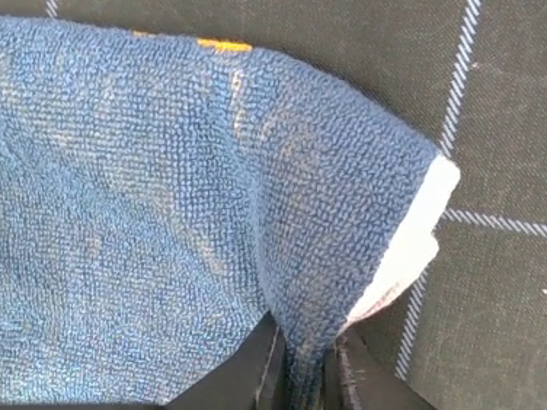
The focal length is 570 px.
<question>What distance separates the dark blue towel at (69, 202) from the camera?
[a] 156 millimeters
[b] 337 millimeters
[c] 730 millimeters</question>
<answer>[a] 156 millimeters</answer>
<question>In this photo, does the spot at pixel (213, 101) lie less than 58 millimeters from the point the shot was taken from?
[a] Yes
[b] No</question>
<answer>[b] No</answer>
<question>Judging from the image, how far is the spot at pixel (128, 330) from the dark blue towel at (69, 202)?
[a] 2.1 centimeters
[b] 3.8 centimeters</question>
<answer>[b] 3.8 centimeters</answer>
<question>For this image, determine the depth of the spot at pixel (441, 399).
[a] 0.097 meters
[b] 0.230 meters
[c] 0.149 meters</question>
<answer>[c] 0.149 meters</answer>
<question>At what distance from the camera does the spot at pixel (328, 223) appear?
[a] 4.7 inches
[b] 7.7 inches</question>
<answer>[a] 4.7 inches</answer>
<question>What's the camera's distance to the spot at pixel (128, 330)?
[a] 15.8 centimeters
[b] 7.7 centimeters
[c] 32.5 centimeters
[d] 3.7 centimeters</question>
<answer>[a] 15.8 centimeters</answer>
